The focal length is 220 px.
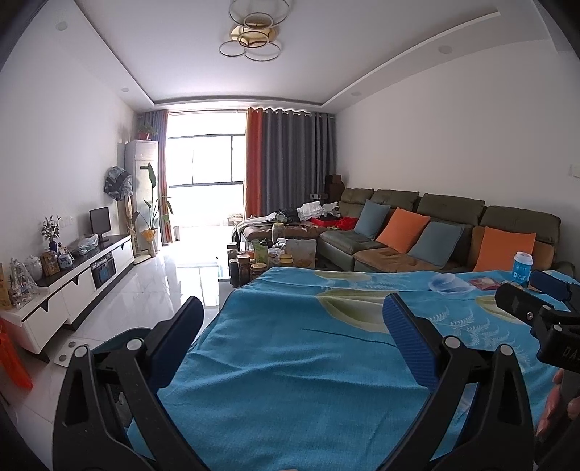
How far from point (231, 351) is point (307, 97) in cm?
383.7

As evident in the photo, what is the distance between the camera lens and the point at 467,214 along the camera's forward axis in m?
1.41

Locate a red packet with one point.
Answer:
[484,283]

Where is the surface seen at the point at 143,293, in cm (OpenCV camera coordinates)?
(-142.3, 57.1, 172.0)

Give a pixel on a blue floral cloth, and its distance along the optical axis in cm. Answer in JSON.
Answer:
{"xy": [297, 362], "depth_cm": 21.4}

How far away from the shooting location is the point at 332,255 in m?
2.25

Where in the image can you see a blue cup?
(522, 266)

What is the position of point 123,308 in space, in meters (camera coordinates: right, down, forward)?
(-1.442, 0.640, 1.421)

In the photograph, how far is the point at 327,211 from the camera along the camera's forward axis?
3.17m

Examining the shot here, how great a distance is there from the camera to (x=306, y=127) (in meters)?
3.73

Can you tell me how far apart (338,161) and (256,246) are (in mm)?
3096

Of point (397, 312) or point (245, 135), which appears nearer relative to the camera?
point (397, 312)

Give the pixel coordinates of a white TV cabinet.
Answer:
[79,283]

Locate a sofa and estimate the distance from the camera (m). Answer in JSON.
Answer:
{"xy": [452, 208], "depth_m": 1.569}

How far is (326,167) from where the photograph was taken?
3975mm

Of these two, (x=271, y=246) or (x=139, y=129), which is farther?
(x=139, y=129)

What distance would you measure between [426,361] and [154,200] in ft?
11.97

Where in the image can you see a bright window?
(212, 180)

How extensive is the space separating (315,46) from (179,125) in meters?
2.75

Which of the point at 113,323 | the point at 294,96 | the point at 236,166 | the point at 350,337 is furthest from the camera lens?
the point at 236,166

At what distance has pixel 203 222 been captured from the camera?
12.864 feet

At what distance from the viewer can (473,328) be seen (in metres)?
0.23

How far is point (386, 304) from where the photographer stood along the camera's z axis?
105 mm
